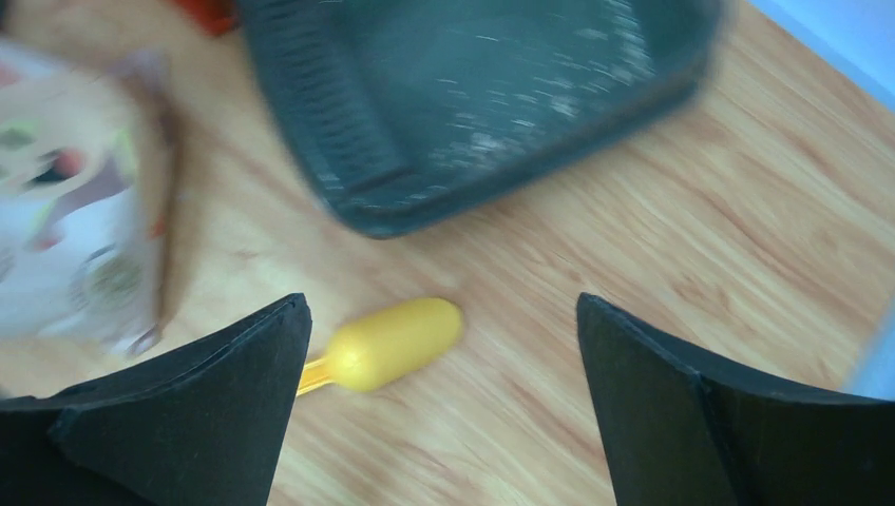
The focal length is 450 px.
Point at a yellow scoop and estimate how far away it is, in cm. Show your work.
Pixel: (399, 337)
Edges: (362, 318), (392, 380)
Apparent size = √((392 − 362)² + (380 − 318)²) = 69 px
Physical size ≈ 5.4 cm
Distance from the camera = focal length × physical size / apparent size = 450 × 5.4 / 69 = 35.2 cm
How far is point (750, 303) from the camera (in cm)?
42.1
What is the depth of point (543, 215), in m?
0.414
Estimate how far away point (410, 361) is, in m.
0.364
